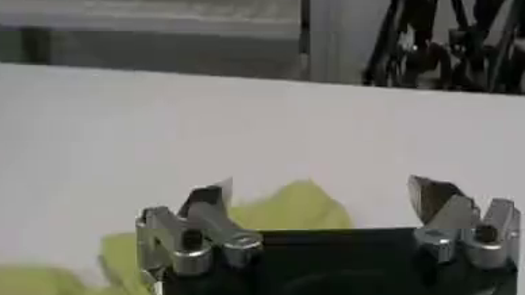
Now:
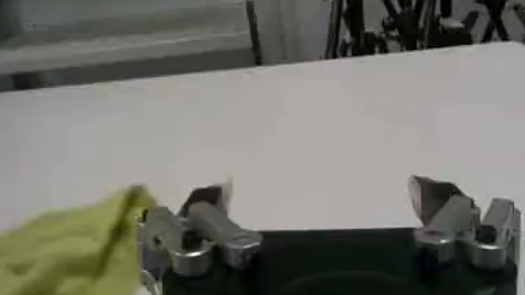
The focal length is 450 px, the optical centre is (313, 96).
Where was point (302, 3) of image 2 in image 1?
out of view
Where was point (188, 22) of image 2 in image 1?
out of view
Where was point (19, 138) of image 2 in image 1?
out of view
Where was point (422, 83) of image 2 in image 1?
out of view
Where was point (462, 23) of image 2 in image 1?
out of view
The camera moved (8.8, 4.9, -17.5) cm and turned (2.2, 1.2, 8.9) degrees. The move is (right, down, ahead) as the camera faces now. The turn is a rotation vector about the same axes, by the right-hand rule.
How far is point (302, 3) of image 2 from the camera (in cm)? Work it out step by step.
Match in image 1: out of view, so can't triangulate
Depth by eye ~ 163.9 cm
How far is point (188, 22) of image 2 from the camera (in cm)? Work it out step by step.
Match in image 1: out of view, so can't triangulate
Depth by eye ~ 134.2 cm
